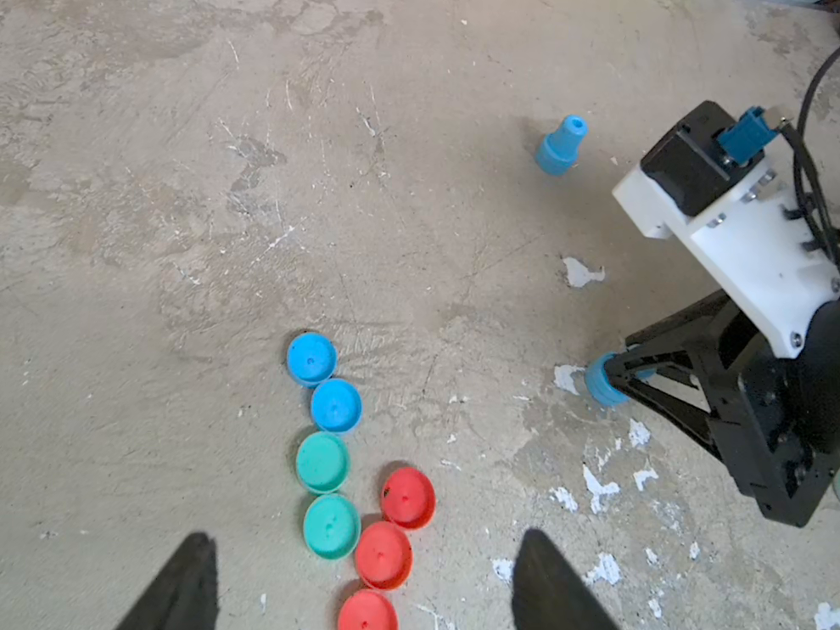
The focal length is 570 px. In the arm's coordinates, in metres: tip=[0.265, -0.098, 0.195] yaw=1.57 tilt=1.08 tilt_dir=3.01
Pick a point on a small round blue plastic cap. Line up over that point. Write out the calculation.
Small round blue plastic cap: at (336, 400)
Where the gripper would land: (269, 621)
Gap right in the image ~ 0.025 m
Gap up in the image ~ 0.090 m
Image right, in the arm's axes = (cos(yaw), sin(yaw)) = (cos(1.57), sin(1.57)) = (0.001, 1.000)
Image up, in the arm's axes = (-sin(yaw), cos(yaw)) = (-1.000, 0.001)
Move = gap right * image right + gap up * image up = 0.025 * (0.001, 1.000) + 0.090 * (-1.000, 0.001) = (-0.090, 0.025) m
Goal = tip + move = (0.265, -0.098) + (-0.090, 0.025) = (0.175, -0.073) m
Distance to move = sqrt((-0.090)**2 + 0.025**2) = 0.093 m
Lined up before moving (within 0.02 m)? 0.093 >= 0.02, so no
